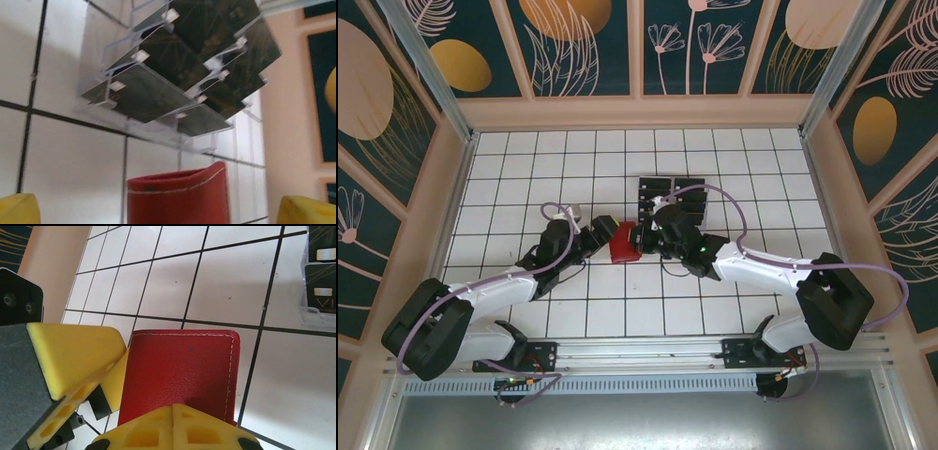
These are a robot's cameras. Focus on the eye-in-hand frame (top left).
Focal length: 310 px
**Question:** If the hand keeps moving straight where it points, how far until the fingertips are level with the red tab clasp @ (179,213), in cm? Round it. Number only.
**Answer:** 1

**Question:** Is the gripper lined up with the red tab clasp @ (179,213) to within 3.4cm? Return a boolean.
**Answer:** true

